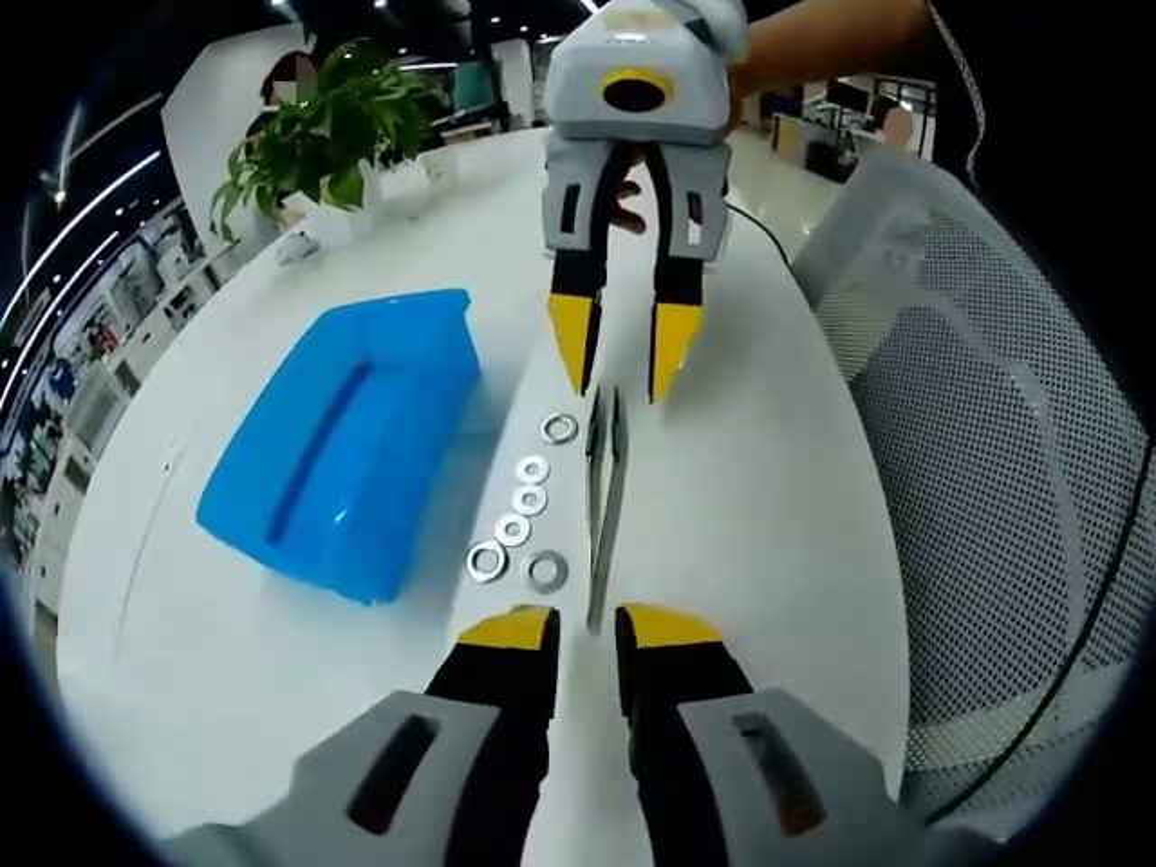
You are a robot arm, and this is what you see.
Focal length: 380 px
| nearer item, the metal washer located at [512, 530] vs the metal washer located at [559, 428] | metal washer located at [512, 530] |
